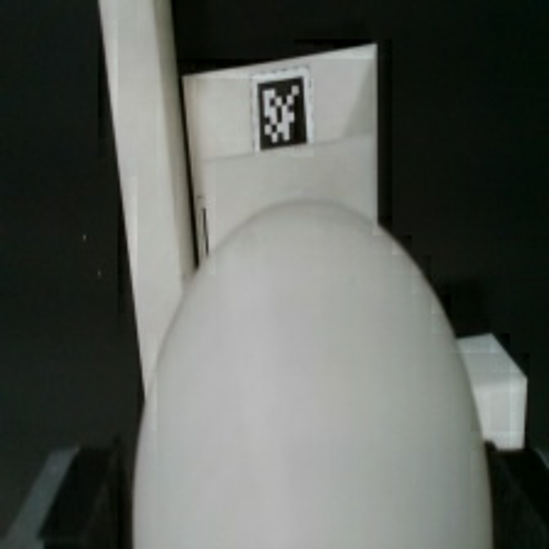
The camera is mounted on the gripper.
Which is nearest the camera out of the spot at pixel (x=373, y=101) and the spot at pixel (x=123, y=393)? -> the spot at pixel (x=373, y=101)
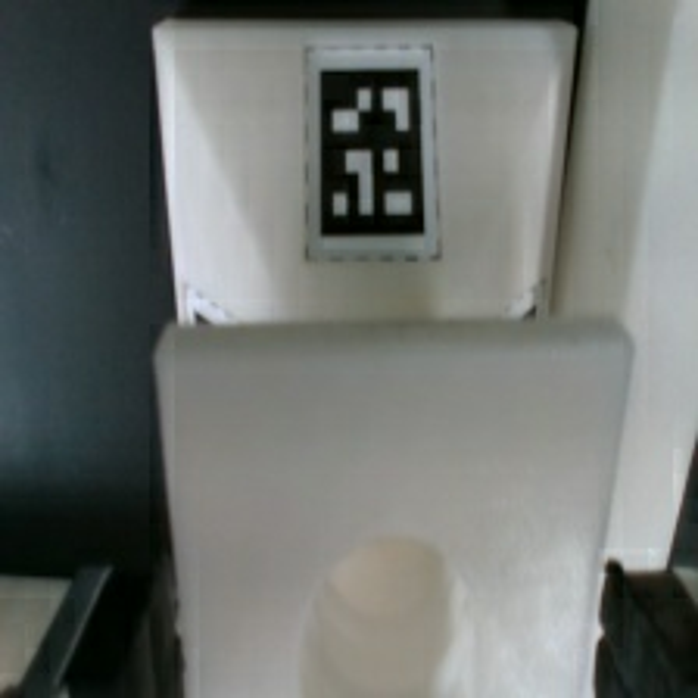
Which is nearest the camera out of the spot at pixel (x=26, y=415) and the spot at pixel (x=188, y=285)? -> the spot at pixel (x=188, y=285)
